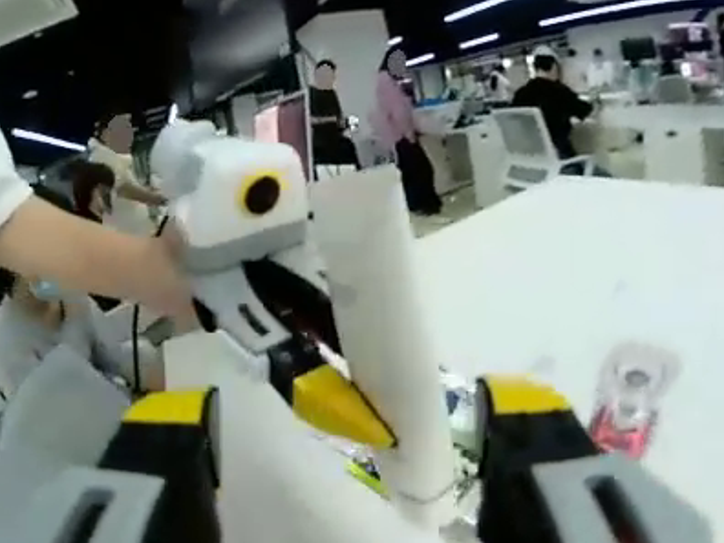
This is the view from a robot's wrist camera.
point (328,231) z distance from camera: 0.146 m.
sensor-to-point (167,138) distance: 0.182 m.
viewer distance to point (578,86): 4.264 m.
